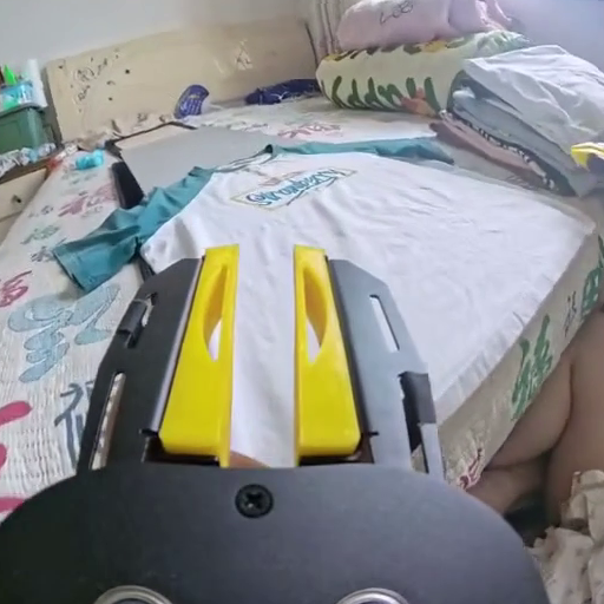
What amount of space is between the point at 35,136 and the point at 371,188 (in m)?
3.656

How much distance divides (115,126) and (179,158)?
1.991 meters

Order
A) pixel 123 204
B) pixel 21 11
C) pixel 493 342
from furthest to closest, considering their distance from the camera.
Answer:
pixel 21 11 → pixel 123 204 → pixel 493 342

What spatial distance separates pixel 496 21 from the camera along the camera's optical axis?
1526 millimetres

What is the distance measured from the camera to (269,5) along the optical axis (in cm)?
329.0

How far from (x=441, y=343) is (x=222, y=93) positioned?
13.982 ft

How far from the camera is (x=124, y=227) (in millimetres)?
941

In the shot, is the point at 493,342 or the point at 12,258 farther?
the point at 12,258

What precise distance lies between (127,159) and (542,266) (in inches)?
88.97

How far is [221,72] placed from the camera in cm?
345.9

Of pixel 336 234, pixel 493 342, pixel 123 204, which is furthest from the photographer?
pixel 123 204

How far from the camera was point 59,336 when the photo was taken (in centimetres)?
59.2

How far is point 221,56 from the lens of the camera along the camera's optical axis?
132.59 inches

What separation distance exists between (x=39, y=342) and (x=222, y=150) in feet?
4.628

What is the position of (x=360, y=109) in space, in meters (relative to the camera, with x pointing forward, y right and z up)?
(2.404, 0.517, 1.543)

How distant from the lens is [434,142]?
1.383m

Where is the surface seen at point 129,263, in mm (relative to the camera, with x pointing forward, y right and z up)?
(799, -455, 90)

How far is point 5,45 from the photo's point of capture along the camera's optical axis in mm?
2041

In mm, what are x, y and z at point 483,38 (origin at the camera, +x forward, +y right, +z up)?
(1454, 1182, 1522)

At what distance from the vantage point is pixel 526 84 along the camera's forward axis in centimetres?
90.8

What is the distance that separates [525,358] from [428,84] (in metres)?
1.897

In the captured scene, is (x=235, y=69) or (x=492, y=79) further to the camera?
(x=235, y=69)

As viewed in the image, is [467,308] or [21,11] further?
[21,11]
